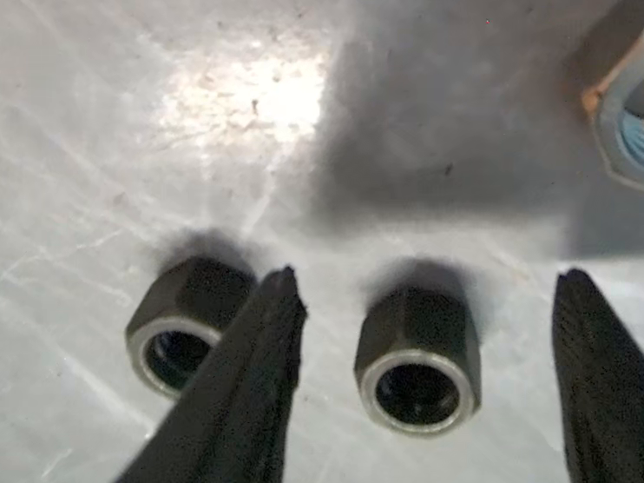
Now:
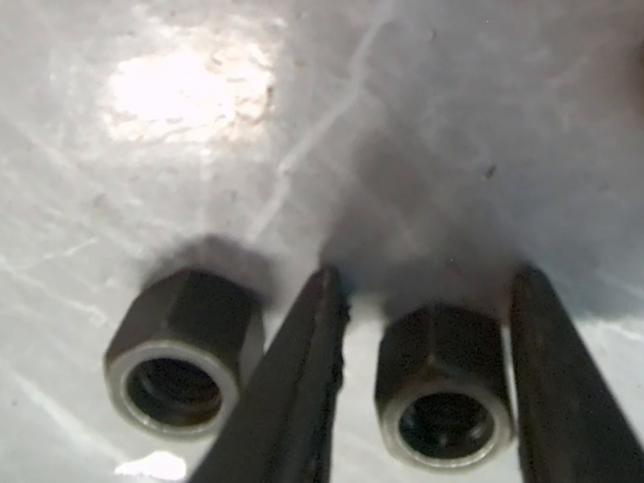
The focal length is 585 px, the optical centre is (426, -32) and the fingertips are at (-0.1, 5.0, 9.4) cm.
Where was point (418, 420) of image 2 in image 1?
[395, 390]
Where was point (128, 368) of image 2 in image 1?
[145, 340]
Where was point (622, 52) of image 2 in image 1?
[553, 63]
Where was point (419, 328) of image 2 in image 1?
[393, 309]
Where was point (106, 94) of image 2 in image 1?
[121, 108]
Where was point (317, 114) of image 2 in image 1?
[295, 122]
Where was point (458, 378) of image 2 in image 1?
[426, 353]
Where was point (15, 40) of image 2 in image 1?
[46, 65]
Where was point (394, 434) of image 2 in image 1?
[372, 402]
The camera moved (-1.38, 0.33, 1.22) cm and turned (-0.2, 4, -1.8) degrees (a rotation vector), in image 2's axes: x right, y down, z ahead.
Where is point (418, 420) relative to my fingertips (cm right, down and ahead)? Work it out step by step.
Same point in image 1: (395, 390)
Lens distortion: small
Corrected for the turn = (395, 390) rotated by (0.2, -4, 1.8) degrees = (341, 388)
Disparity in x = 341 - 418 = -77 px
Pixels from centre = 341 - 426 = -85 px
Depth = (focal length * move right - pixels from centre * move ahead) / disparity = (585 * (-1.38) - (-85) * 1.22) / (-77) = (-807.3 - (-103.7)) / (-77) = -703.6 / (-77) = 9.1 cm
Right of the camera ~ -0.1 cm
Down from the camera ~ 6.6 cm
From the fingertips = (right, down, depth) - fingertips = (-0.1, 6.6, 9.1) - (-0.1, 5.0, 9.4) = (0.0, 1.6, -0.3) cm
Between the fingers? maybe
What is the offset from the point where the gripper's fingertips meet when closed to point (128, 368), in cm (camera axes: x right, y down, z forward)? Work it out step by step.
Same point in image 1: (145, 340)
Lens distortion: small
Corrected for the turn = (145, 340) rotated by (0.2, -4, 1.8) degrees = (81, 341)
Disparity in x = 81 - 128 = -47 px
Pixels from centre = 81 - 426 = -345 px
Depth = (focal length * move right - pixels from centre * move ahead) / disparity = (585 * (-1.38) - (-345) * 1.22) / (-47) = (-807.3 - (-420.9)) / (-47) = -386.4 / (-47) = 8.2 cm
Right of the camera ~ -4.2 cm
Down from the camera ~ 5.3 cm
From the fingertips = (right, down, depth) - fingertips = (-4.2, 5.3, 8.2) - (-0.1, 5.0, 9.4) = (-4.1, 0.3, -1.2) cm
Between the fingers? maybe
